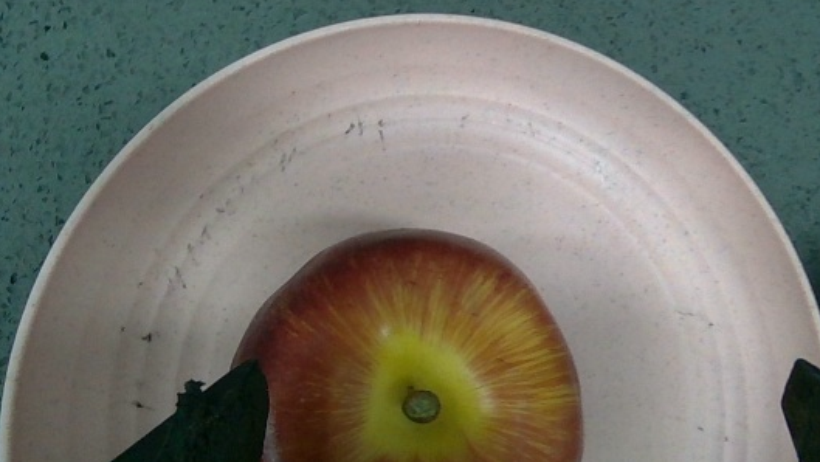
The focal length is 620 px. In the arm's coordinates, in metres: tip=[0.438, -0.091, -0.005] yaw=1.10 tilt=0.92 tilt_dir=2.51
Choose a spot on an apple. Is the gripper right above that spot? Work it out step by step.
Apple: pixel (422, 453)
Going straight down, the gripper lands at: (502, 395)
Gap right in the picture ≈ -0.014 m
Gap up in the picture ≈ -0.010 m
Picture right, in the arm's axes = (cos(yaw), sin(yaw)) = (cos(1.10), sin(1.10)) = (0.454, 0.891)
Picture up, in the arm's axes = (-sin(yaw), cos(yaw)) = (-0.891, 0.454)
Move = gap right × picture right + gap up × picture up = -0.014 × (0.454, 0.891) + (-0.010) × (-0.891, 0.454) = (0.003, -0.017) m
Target = tip + move = (0.438, -0.091) + (0.003, -0.017) = (0.441, -0.108) m
Distance to move = √(0.003² + (-0.017)²) = 0.017 m
Lined up (within 0.02 m)? 0.017 < 0.02, so yes
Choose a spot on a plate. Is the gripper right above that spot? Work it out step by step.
Plate: pixel (495, 132)
Going straight down, the gripper lands at: (502, 395)
Gap right in the picture ≈ 0.014 m
Gap up in the picture ≈ 0.094 m
Picture right, in the arm's axes = (cos(yaw), sin(yaw)) = (cos(1.10), sin(1.10)) = (0.454, 0.891)
Picture up, in the arm's axes = (-sin(yaw), cos(yaw)) = (-0.891, 0.454)
Move = gap right × picture right + gap up × picture up = 0.014 × (0.454, 0.891) + 0.094 × (-0.891, 0.454) = (-0.077, 0.055) m
Target = tip + move = (0.438, -0.091) + (-0.077, 0.055) = (0.361, -0.036) m
Distance to move = √((-0.077)² + 0.055²) = 0.095 m
Lined up (within 0.02 m)? 0.095 ≥ 0.02, so no
